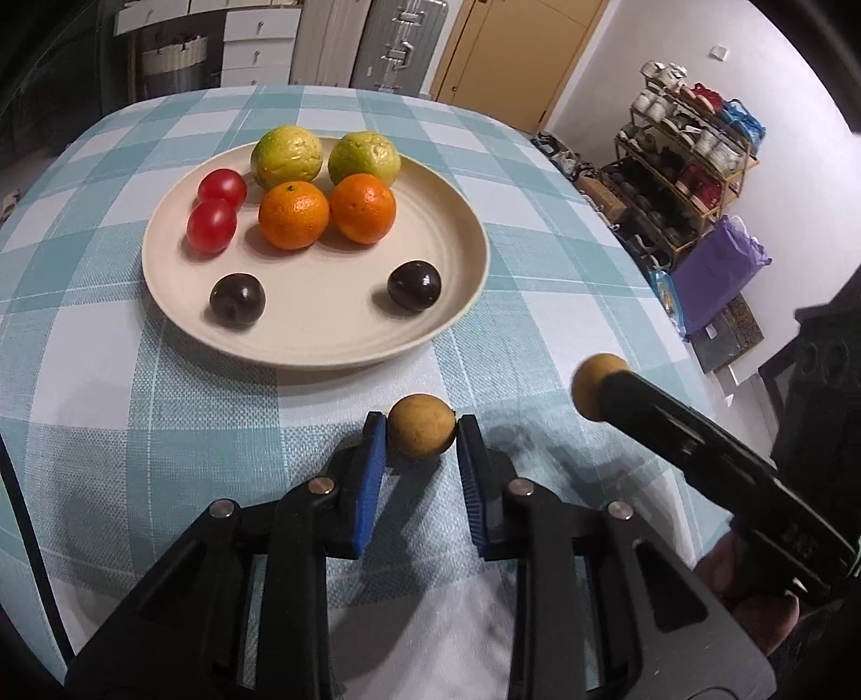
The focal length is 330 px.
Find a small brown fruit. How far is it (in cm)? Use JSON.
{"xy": [422, 425], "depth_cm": 11.4}
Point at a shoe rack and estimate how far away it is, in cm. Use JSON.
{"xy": [684, 177], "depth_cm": 98.9}
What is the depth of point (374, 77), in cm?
118.9
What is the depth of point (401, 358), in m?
0.16
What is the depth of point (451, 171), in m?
0.29
